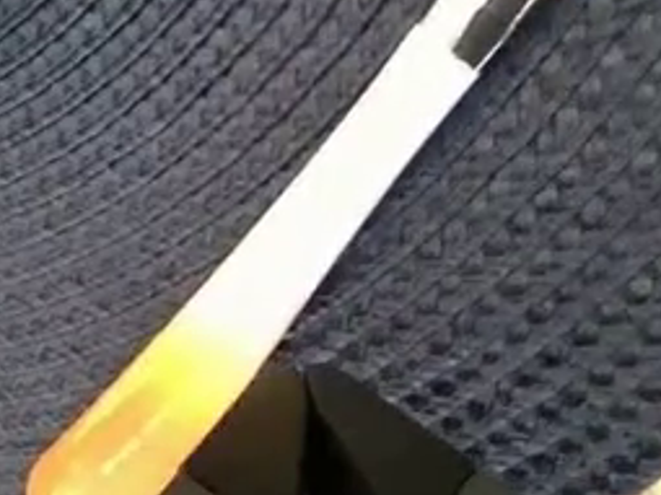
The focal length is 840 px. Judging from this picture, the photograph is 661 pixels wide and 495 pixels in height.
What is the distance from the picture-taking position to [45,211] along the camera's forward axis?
13.4cm

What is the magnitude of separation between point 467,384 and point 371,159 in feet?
0.111

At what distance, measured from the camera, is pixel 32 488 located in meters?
0.144

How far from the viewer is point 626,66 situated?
0.108 metres

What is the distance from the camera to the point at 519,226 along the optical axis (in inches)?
4.51

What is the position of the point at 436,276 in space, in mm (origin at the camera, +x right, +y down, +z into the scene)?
(14, 4, 119)

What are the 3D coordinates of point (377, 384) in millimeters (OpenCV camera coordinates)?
(6, 20, 122)

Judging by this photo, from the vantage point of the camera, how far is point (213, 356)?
4.95 inches

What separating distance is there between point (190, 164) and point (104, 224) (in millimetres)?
19

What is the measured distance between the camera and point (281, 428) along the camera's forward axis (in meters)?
0.082

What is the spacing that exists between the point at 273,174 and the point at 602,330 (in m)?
0.049

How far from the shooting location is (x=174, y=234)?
0.418 ft

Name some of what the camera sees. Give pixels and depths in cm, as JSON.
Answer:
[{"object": "knife", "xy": [364, 208], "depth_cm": 11.8}]

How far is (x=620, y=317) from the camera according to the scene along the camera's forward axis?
0.370 ft
